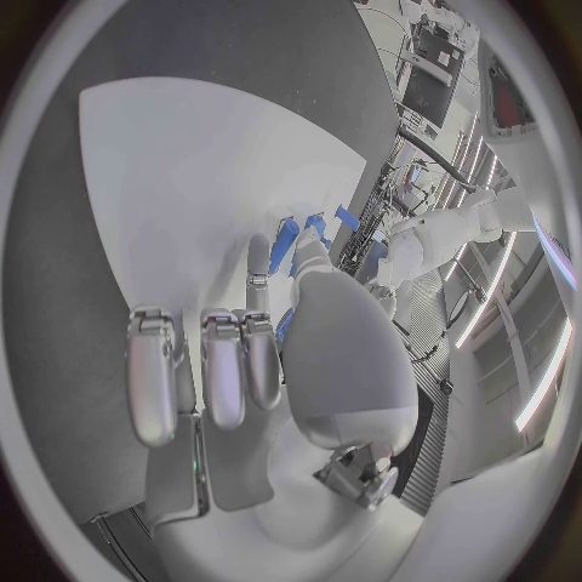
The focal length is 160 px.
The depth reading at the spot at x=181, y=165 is 5.9 centimeters.
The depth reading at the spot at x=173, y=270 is 8.6 centimeters.
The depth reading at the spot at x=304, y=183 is 15.1 centimeters.
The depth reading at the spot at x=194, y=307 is 11.8 centimeters.
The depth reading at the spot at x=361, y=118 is 16.7 centimeters.
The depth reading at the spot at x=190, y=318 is 12.0 centimeters.
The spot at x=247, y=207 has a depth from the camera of 11.1 centimeters.
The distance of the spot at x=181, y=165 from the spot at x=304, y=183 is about 12.0 centimeters.
